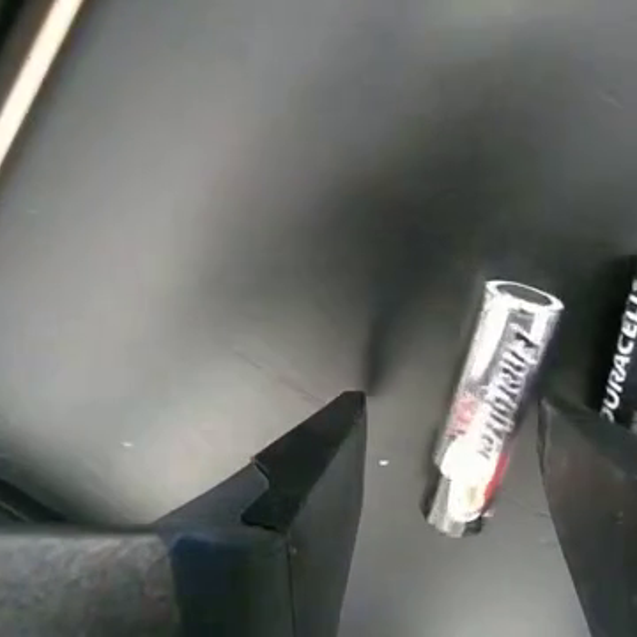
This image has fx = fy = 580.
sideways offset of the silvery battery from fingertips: right 7 mm
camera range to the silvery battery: 107 mm
